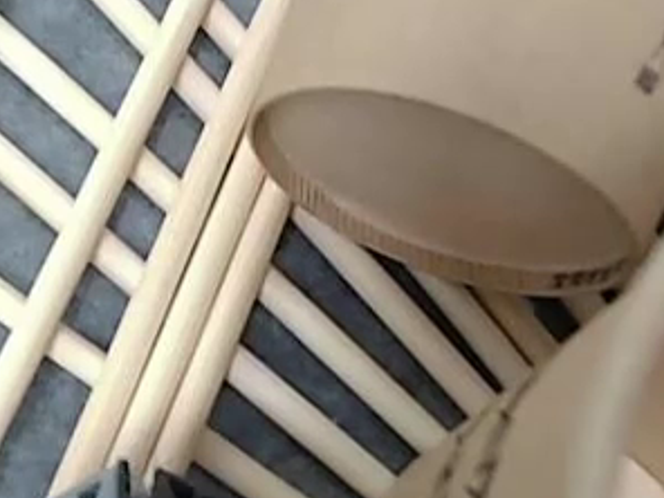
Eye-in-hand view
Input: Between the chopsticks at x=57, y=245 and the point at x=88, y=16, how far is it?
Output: Around 4.1 centimetres.
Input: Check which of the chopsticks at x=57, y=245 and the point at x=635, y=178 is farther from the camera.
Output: The chopsticks at x=57, y=245.
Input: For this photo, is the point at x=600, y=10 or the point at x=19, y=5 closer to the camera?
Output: The point at x=600, y=10.
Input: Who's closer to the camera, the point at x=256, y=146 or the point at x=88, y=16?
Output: The point at x=256, y=146.
